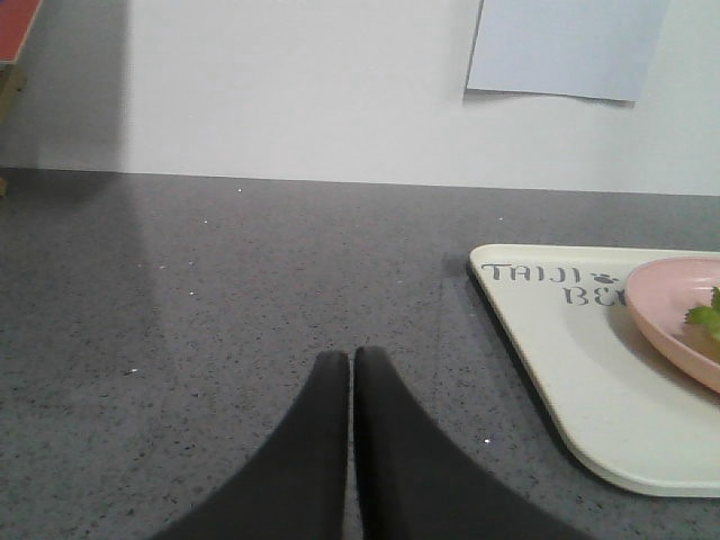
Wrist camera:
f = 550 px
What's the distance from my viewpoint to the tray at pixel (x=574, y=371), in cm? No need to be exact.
About 33 cm from the camera.
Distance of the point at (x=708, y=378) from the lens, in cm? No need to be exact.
Approximately 30 cm.
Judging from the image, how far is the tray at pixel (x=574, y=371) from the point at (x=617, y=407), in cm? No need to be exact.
They're about 3 cm apart.
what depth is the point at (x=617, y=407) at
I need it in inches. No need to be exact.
The point at (x=617, y=407) sits about 12 in away.
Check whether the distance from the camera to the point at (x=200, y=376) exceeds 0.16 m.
Yep
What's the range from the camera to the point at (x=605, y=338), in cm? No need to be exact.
I'd estimate 36 cm.
